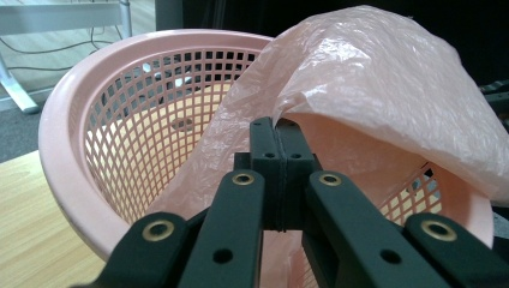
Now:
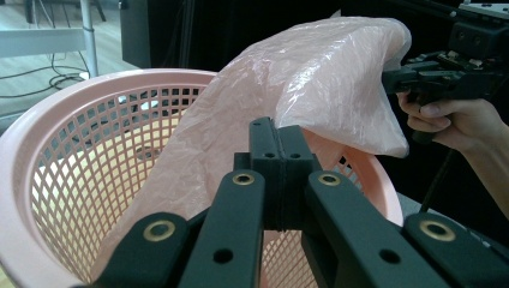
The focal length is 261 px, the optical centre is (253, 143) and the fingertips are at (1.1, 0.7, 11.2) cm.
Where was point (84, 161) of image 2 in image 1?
[123, 129]
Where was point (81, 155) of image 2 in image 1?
[119, 123]
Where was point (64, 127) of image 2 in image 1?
[104, 91]
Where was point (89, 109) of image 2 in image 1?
[126, 73]
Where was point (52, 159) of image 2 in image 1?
[96, 124]
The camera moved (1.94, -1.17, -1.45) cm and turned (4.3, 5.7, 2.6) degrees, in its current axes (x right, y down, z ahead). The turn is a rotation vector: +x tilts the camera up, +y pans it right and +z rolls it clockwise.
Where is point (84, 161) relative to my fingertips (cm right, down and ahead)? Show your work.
Match in image 1: (123, 129)
Lens distortion: small
Corrected for the turn = (123, 129) rotated by (-4.3, -5.7, -2.6) degrees = (89, 155)
Parallax in y = 155 - 161 = -6 px, too small to triangulate
Estimated depth ≈ 23.4 cm
Right of the camera = (x - centre x) × depth / focal length = (84 - 253) × 23.4 / 261 = -15.2 cm
Down from the camera = (y - centre y) × depth / focal length = (161 - 143) × 23.4 / 261 = 1.6 cm
From the fingertips = (right, down, depth) - fingertips = (-15.2, 1.6, 23.4) - (1.1, 0.7, 11.2) = (-16.3, 0.9, 12.2) cm
Between the fingers? no
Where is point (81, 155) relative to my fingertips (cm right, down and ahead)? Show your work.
Match in image 1: (119, 123)
Lens distortion: small
Corrected for the turn = (119, 123) rotated by (-4.3, -5.7, -2.6) degrees = (84, 149)
Parallax in y = 149 - 155 = -6 px, too small to triangulate
Estimated depth ≈ 22.9 cm
Right of the camera ≈ -15.3 cm
Down from the camera ≈ 1.1 cm
From the fingertips = (right, down, depth) - fingertips = (-15.3, 1.1, 22.9) - (1.1, 0.7, 11.2) = (-16.4, 0.4, 11.7) cm
Between the fingers? no
